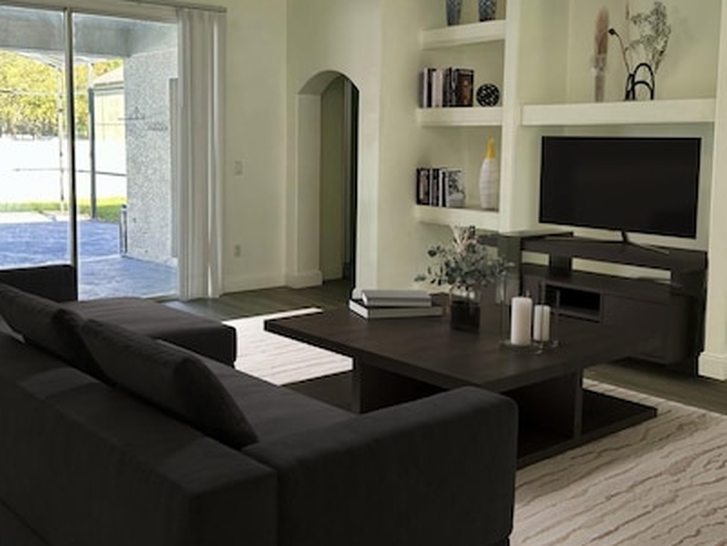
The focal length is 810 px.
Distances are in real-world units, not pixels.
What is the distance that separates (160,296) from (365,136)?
7.18 ft

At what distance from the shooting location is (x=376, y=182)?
619cm

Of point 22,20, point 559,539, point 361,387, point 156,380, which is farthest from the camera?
point 22,20

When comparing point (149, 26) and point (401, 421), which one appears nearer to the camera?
point (401, 421)

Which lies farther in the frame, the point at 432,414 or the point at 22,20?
the point at 22,20

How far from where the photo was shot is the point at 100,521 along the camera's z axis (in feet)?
6.23

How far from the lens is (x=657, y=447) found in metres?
3.64

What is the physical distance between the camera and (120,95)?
6328 mm

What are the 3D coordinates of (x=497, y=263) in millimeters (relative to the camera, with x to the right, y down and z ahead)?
(597, -44, 3660)

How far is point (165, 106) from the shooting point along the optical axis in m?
6.59

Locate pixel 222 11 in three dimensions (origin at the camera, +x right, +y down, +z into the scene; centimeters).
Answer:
(-118, -218, 661)

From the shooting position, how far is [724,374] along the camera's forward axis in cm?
466

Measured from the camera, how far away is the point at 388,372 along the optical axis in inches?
145

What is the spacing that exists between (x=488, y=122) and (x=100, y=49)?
9.95 feet

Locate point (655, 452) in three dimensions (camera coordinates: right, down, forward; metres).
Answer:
(1.24, 0.76, 3.58)

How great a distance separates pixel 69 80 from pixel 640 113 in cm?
405

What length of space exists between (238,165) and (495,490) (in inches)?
203

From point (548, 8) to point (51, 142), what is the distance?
3755 millimetres

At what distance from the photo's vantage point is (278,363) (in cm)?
483

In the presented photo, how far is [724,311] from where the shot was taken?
4608 millimetres

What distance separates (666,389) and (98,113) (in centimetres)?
447

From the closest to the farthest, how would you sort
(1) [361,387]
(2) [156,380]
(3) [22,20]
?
1. (2) [156,380]
2. (1) [361,387]
3. (3) [22,20]

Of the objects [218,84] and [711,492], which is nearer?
[711,492]
